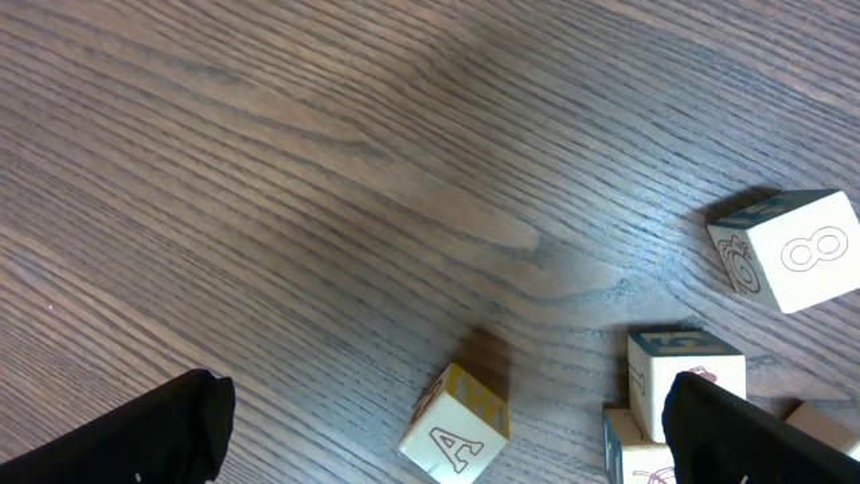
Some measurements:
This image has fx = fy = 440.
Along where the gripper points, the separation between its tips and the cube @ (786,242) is 0.053 metres.
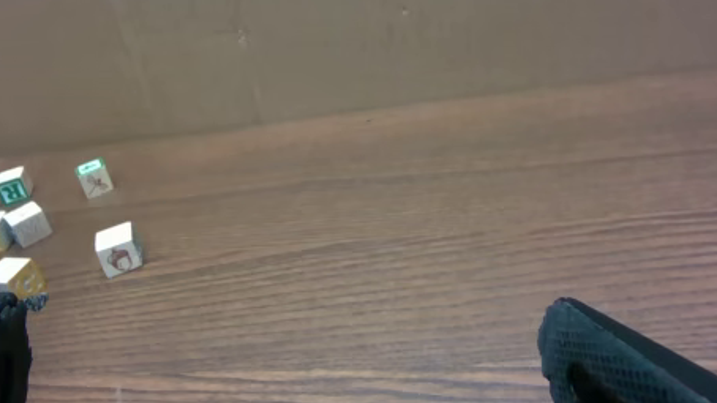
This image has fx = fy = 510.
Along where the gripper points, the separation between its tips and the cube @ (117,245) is 0.269 metres.
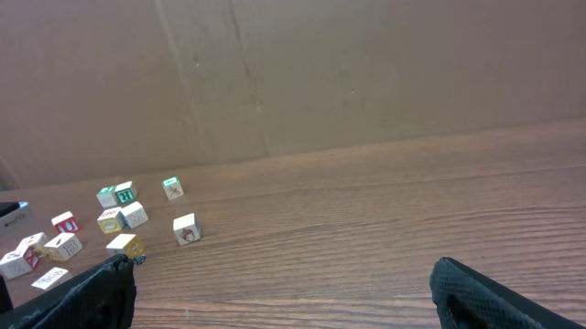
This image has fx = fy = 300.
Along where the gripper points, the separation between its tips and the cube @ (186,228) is 0.269 metres.
